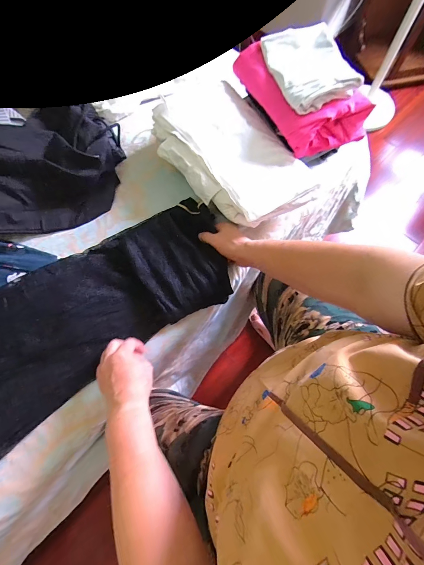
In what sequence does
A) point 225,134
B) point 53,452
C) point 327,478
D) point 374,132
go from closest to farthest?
point 327,478 < point 53,452 < point 225,134 < point 374,132

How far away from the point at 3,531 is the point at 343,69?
1019mm

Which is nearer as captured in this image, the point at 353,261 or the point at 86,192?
the point at 353,261

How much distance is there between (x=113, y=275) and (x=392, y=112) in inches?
73.35

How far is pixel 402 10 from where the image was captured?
119.2cm

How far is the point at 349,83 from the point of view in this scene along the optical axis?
0.519 metres

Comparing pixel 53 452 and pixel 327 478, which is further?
pixel 53 452

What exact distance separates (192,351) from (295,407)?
1.442 ft

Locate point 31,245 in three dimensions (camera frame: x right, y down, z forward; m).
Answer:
(-0.382, -0.079, 0.583)

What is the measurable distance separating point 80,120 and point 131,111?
18.9 cm

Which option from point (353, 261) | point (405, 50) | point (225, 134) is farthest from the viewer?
point (405, 50)

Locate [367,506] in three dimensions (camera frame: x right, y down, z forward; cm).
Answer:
(10.2, 14.7, 18.0)

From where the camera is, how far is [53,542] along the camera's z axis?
98.7 centimetres

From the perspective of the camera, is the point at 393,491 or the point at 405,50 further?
the point at 405,50

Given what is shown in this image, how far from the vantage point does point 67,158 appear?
0.580 m

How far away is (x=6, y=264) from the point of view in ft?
1.802

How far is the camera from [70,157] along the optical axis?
0.581 meters

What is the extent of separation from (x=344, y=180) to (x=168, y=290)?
1.918 feet

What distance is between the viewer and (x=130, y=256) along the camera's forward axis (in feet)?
1.758

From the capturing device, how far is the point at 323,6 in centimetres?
149.6

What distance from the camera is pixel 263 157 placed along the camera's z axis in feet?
1.881

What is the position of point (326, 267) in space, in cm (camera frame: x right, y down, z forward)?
(15.7, -2.1, 37.8)

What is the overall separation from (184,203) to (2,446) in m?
0.553
